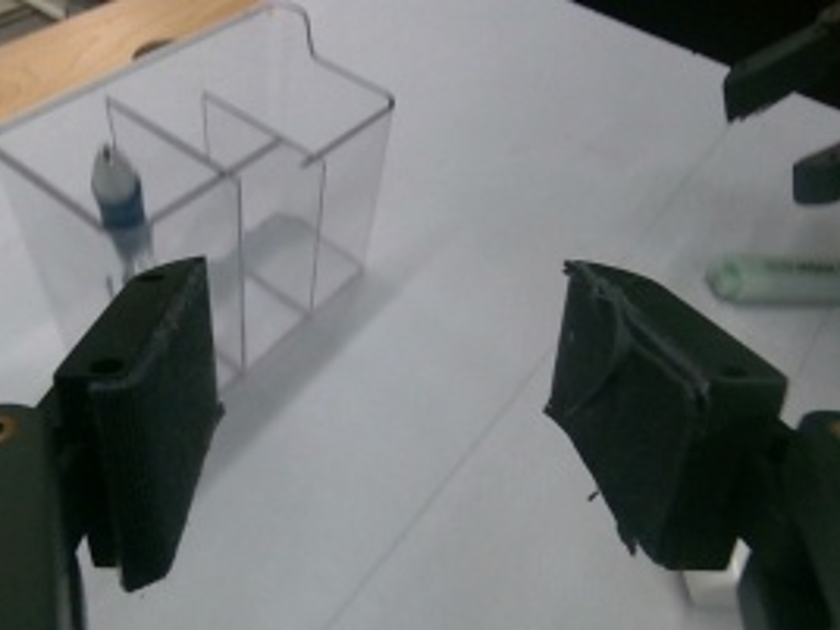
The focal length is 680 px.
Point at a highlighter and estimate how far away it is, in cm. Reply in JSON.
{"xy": [832, 280], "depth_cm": 32.0}
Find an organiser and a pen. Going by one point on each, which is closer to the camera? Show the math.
Organiser: at (195, 202), depth ~ 18.5 cm
Pen: at (120, 202), depth ~ 16.2 cm
Comparison: 16.2 < 18.5
Answer: pen
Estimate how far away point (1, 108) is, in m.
0.398
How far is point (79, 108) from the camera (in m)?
0.209
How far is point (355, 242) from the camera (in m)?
0.290
